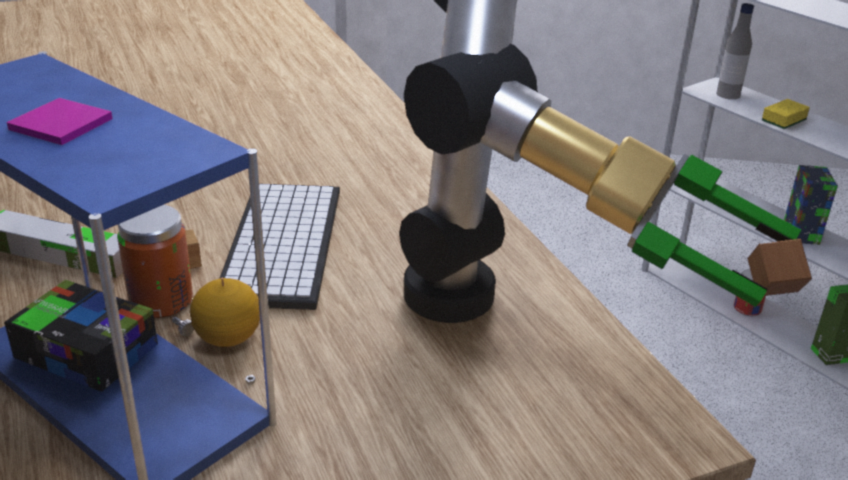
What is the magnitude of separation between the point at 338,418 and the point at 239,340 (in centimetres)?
16.1

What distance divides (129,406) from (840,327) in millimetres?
1902

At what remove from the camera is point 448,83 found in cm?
83.3

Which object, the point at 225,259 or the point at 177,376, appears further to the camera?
the point at 225,259

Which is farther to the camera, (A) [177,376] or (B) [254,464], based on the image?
(A) [177,376]

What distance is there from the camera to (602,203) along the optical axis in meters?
0.824

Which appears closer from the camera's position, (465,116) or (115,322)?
(115,322)

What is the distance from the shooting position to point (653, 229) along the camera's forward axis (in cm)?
81.4

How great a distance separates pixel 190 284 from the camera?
1131 mm

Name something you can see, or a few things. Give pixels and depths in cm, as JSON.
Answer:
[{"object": "box", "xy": [53, 242], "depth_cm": 119.1}, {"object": "bolt", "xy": [183, 326], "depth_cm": 107.8}]

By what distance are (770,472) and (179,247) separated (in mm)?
1447

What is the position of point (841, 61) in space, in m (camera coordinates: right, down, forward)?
(1.380, -0.590, 3.027)

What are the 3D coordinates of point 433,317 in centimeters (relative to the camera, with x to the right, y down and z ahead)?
(1.2, 9.5, 112.3)

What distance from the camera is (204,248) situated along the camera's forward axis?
125.5cm

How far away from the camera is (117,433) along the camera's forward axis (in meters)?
0.928

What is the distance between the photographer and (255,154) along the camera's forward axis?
79.8 cm

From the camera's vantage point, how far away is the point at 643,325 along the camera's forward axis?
2.405 metres

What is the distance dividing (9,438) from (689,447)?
0.702m
